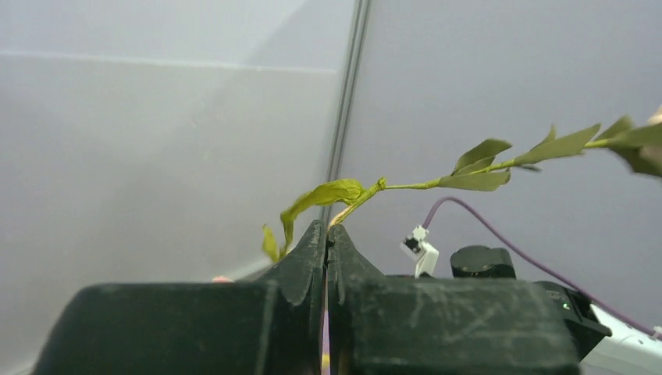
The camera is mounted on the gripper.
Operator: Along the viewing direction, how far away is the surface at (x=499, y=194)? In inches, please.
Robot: It's about 29.8 inches away.
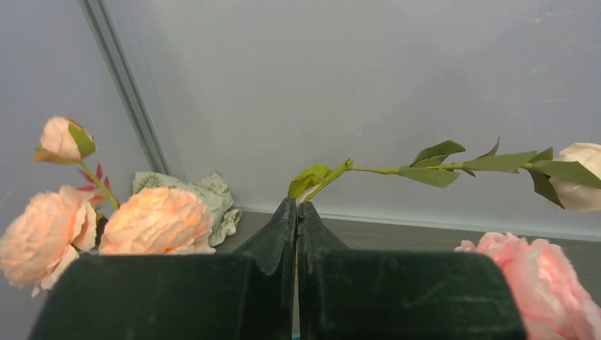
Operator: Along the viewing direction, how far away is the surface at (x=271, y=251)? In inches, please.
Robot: It's about 3.3 inches away.
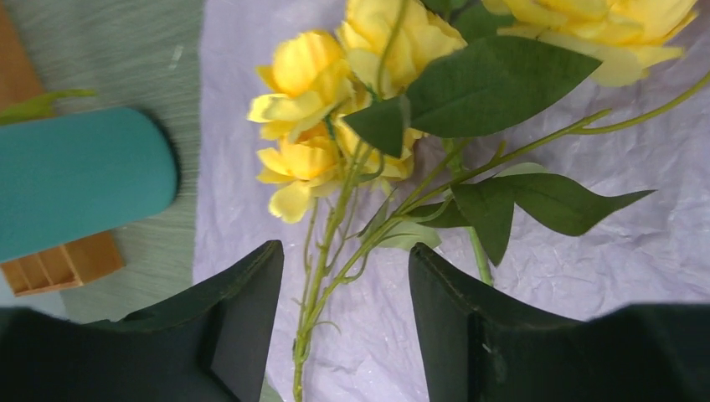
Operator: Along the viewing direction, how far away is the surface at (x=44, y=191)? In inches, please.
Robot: It's about 9.3 inches away.
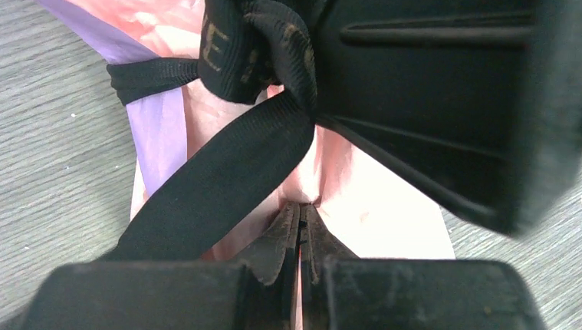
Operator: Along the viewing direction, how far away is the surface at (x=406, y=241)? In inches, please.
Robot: It's about 6.2 inches away.
